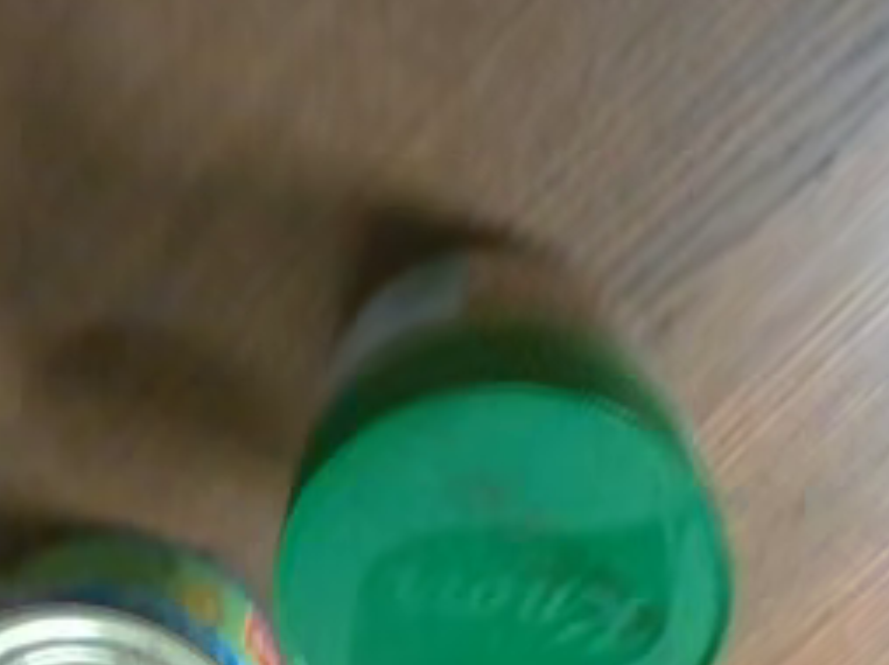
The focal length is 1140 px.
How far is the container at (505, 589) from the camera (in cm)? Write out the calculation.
Actual size ≈ 6.3 cm
Opposite edges: (307, 457), (728, 598)
Apparent size = √((728 − 307)² + (598 − 457)²) = 444 px
Depth = focal length × actual size ÷ apparent size = 1140 × 6.3 ÷ 444 = 16.2 cm
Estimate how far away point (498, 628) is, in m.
0.164
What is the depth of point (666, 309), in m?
0.236
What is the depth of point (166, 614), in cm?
22.9
